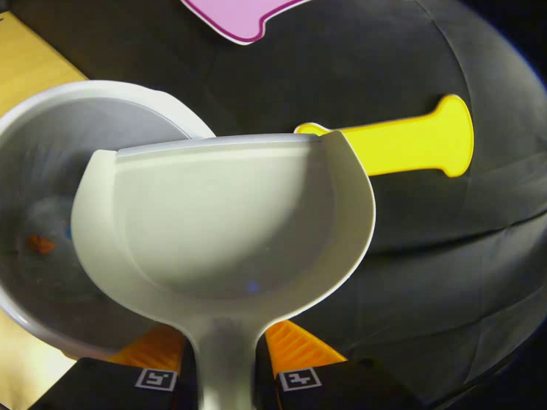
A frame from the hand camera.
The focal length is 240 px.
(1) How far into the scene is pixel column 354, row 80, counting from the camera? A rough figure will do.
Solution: 9 inches
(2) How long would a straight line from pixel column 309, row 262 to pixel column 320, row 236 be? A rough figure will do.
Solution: 1 inch
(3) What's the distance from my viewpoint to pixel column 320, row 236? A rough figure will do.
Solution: 7 inches
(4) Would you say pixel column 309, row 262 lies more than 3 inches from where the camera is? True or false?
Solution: true
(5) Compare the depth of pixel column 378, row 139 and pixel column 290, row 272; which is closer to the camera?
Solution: pixel column 290, row 272
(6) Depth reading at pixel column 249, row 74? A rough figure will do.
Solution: 10 inches
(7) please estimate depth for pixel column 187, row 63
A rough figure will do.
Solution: 10 inches
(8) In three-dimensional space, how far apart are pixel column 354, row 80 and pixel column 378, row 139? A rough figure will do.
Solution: 4 inches
